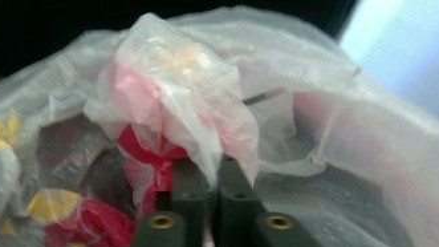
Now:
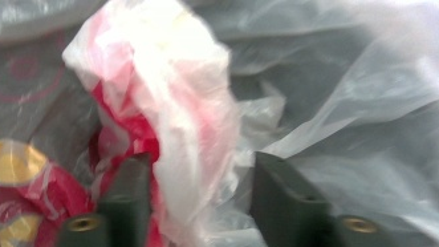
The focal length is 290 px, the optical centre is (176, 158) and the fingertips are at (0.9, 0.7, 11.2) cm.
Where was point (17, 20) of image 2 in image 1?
[65, 107]
